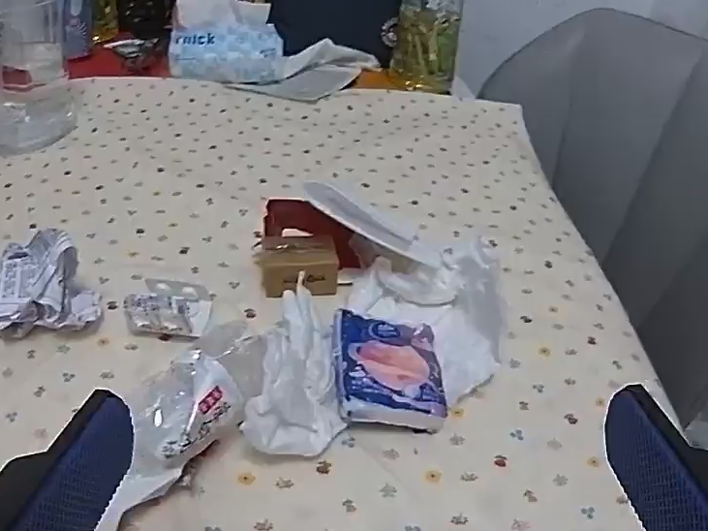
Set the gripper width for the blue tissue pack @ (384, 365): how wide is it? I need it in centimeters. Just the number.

6

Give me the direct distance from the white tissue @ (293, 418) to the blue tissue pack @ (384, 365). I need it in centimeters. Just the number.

6

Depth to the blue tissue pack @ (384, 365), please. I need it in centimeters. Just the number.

30

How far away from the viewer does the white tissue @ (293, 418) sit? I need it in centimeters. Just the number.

26

